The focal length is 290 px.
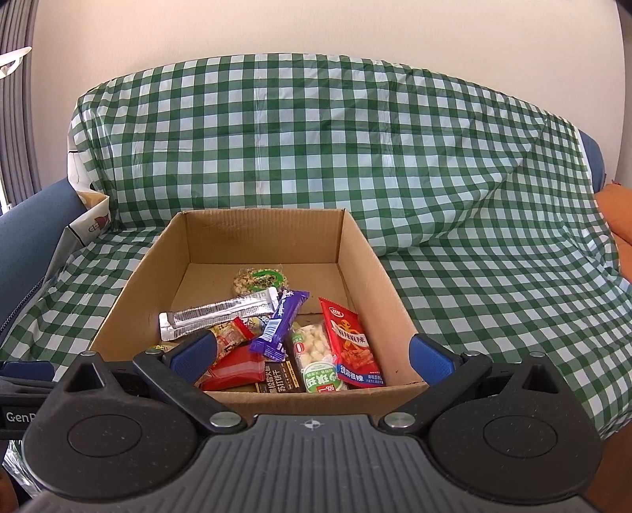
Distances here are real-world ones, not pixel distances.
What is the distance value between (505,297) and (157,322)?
60.9 cm

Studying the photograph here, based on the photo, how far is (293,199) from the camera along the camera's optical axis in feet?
2.221

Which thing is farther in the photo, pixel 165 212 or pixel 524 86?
pixel 524 86

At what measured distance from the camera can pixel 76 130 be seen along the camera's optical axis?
1.680 feet

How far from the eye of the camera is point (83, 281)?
0.462m

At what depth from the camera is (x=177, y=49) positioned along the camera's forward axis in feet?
2.087

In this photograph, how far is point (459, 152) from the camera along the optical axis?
68.0 centimetres

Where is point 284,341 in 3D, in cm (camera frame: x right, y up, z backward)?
(-3.3, -8.8, -32.8)

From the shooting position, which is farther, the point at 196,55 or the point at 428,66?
the point at 428,66

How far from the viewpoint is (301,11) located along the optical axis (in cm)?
62.4

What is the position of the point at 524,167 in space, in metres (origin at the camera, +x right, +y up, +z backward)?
(0.661, 0.304, -0.714)

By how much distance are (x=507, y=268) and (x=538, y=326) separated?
202 mm

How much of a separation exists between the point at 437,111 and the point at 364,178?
0.969 ft

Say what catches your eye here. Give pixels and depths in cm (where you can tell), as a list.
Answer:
- purple bar [283,322]: 32.8 cm
- silver bar [217,314]: 35.4 cm
- orange cushion [616,213]
- red packet [235,369]: 29.0 cm
- open cardboard box [371,268]: 34.7 cm
- round nut cake [261,278]: 42.6 cm

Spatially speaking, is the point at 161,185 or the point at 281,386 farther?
the point at 161,185

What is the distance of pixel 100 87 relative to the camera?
538 mm

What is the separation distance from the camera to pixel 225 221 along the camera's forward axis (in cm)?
46.6

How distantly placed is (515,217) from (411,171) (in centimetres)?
35.4
